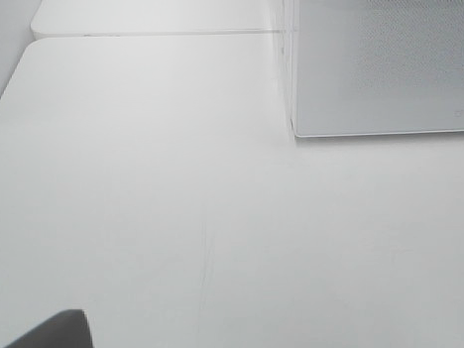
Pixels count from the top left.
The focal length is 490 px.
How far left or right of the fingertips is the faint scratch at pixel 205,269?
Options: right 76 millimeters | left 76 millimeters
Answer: left 76 millimeters
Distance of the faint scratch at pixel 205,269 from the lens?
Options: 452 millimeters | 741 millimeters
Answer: 452 millimeters
